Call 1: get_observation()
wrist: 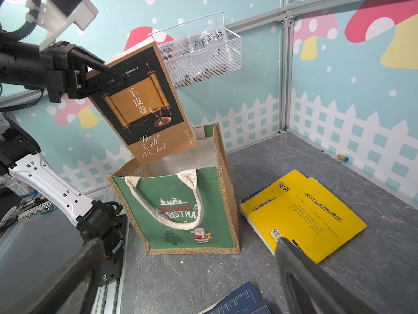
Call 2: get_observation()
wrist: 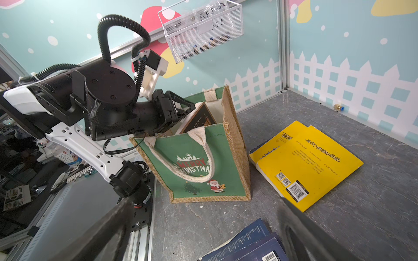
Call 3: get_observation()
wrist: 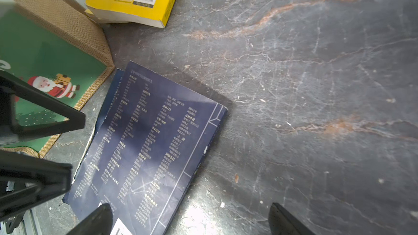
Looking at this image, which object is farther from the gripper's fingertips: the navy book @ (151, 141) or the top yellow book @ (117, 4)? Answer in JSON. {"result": "top yellow book"}
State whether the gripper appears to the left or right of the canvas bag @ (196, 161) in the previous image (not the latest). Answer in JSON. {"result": "right"}
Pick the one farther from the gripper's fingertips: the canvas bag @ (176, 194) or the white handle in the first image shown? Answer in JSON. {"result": "canvas bag"}
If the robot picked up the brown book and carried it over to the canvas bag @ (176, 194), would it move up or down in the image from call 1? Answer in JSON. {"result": "down"}
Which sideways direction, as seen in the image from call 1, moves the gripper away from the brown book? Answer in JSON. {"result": "right"}
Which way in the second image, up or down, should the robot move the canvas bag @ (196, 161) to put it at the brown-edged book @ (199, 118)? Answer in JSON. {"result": "up"}
